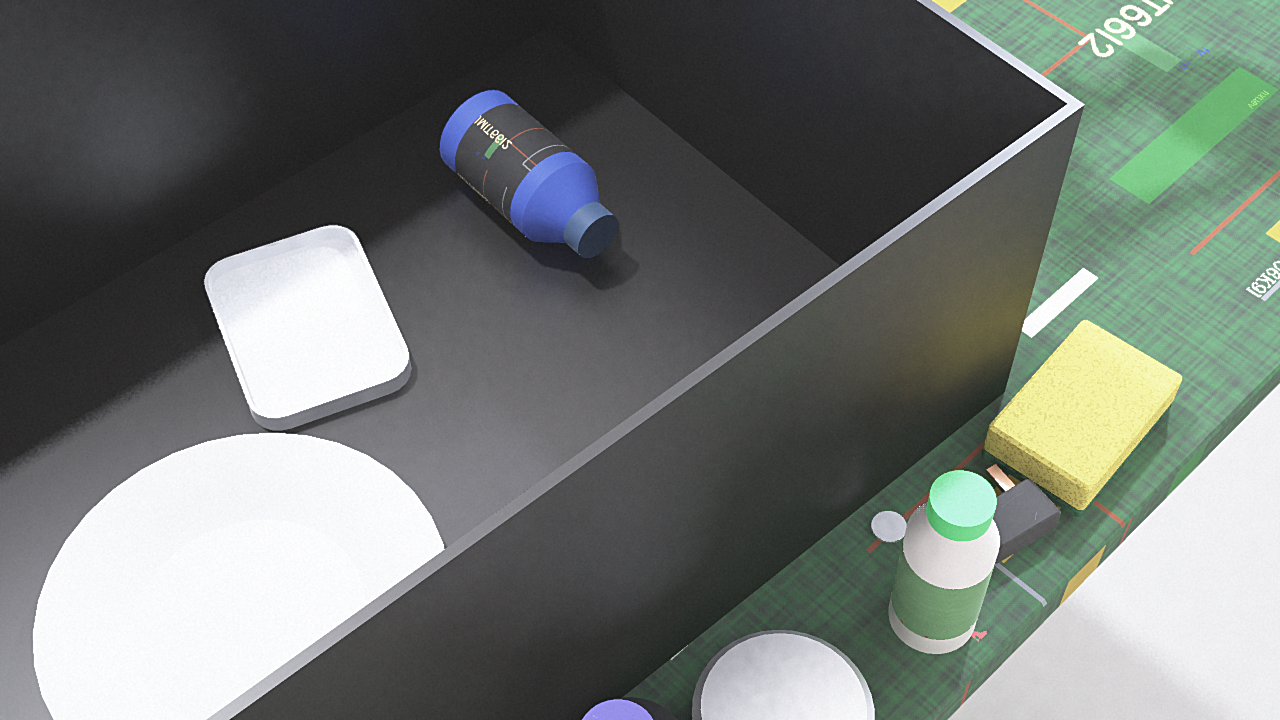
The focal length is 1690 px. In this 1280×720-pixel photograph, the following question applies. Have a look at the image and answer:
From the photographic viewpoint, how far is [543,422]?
3.019ft

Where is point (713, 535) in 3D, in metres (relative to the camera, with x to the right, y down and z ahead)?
(0.034, 0.081, 0.776)

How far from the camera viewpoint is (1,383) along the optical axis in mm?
940

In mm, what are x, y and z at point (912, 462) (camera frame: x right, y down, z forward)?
(145, 55, 901)

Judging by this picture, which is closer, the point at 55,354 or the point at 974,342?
the point at 974,342

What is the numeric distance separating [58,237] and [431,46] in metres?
0.255

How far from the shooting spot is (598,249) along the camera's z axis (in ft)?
3.191

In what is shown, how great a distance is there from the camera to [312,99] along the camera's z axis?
1.003 metres

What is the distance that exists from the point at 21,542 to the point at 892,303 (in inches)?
18.40

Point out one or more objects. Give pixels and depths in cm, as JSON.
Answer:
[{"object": "bottle", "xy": [527, 174], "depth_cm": 96.0}, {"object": "sponge", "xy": [1081, 417], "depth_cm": 88.7}]

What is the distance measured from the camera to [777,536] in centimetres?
83.3

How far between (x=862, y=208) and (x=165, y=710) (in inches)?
17.68

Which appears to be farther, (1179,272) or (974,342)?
(1179,272)

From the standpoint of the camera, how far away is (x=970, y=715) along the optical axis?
5.210 ft

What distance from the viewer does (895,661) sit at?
835 millimetres

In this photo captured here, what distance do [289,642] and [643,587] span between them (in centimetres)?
19.6

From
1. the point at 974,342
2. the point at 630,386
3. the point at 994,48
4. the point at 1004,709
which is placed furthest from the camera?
the point at 1004,709

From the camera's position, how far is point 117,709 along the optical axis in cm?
80.8
